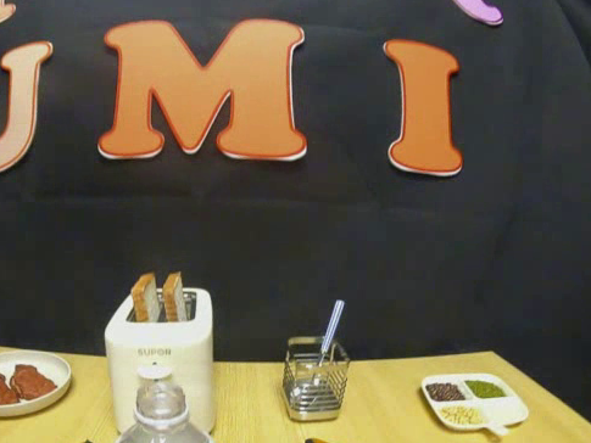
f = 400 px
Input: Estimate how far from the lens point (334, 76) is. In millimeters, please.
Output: I'd say 663 millimeters.
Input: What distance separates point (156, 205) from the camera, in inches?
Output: Estimated at 25.0 inches.
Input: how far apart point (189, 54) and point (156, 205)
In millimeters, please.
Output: Approximately 315 millimeters.
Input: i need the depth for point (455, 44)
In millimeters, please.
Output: Maybe 693 millimeters.
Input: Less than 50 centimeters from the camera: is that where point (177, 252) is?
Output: No.
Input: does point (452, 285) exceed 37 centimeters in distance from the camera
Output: Yes.
